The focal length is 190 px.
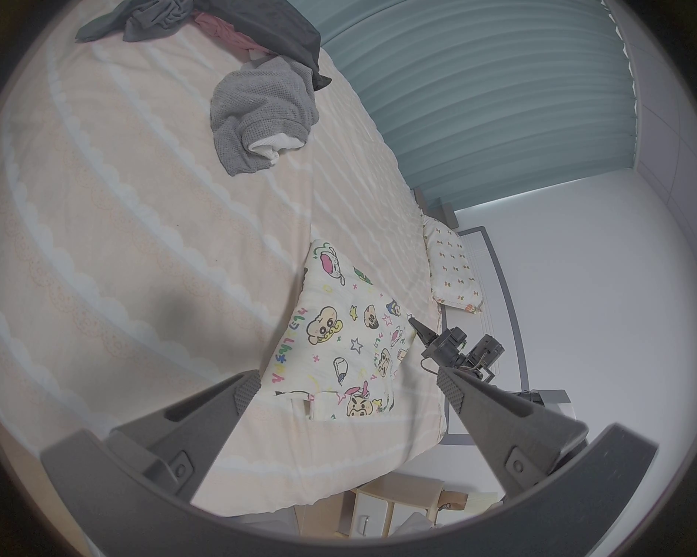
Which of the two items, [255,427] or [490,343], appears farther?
[490,343]

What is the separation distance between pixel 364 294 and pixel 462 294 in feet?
3.119

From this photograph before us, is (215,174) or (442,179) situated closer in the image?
(215,174)

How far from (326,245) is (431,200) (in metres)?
1.768

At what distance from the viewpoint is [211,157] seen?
16.7 centimetres

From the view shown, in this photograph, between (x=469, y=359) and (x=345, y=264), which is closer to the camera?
(x=345, y=264)

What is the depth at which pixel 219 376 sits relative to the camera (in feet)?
0.456

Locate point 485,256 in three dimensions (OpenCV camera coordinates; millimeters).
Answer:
(998, -162, 1212)

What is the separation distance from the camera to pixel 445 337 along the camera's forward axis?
0.371 m

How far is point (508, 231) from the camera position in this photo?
3.960 feet

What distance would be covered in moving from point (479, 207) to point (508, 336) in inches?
47.51

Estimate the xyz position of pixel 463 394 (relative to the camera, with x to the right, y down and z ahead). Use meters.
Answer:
(0.053, 0.054, 0.073)

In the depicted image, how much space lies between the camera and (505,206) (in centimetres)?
132.7

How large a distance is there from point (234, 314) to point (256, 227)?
4.00 inches

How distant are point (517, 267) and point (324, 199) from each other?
4.505 ft

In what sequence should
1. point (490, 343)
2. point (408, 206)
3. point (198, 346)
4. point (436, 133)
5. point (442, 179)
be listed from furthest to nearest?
1. point (442, 179)
2. point (436, 133)
3. point (408, 206)
4. point (490, 343)
5. point (198, 346)

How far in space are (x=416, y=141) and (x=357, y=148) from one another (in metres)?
1.014

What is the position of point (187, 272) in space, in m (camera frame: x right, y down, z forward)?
(-0.139, -0.006, 0.136)

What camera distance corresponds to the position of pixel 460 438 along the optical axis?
721mm

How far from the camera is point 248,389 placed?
0.078 meters

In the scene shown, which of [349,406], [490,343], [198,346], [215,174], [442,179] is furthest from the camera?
[442,179]

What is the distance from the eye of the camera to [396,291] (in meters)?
0.534

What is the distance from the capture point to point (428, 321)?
78.7 cm
